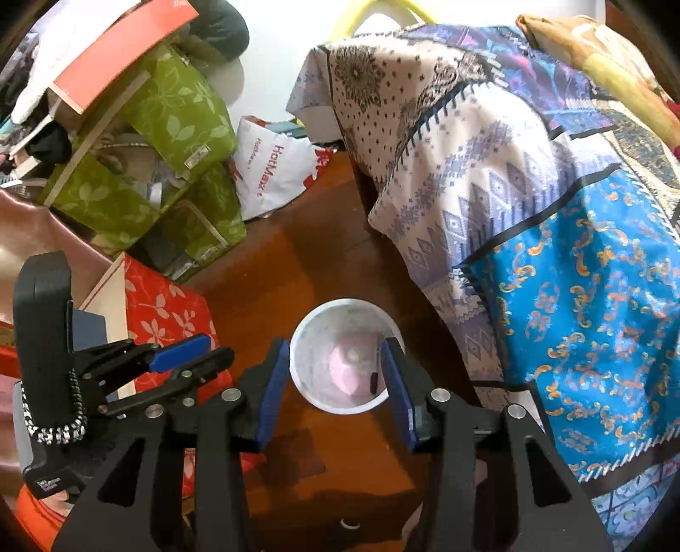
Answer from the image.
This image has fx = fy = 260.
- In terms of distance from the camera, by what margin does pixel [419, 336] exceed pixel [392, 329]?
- 16.4 centimetres
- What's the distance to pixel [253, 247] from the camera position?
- 77.4 centimetres
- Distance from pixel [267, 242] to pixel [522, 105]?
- 72.4 centimetres
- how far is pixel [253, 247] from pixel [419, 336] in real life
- 53.6 centimetres
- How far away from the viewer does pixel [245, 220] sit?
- 80.3 centimetres
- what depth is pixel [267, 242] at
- 76.5 centimetres
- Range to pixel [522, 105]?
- 12.5 centimetres
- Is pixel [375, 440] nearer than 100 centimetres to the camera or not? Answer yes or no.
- Yes
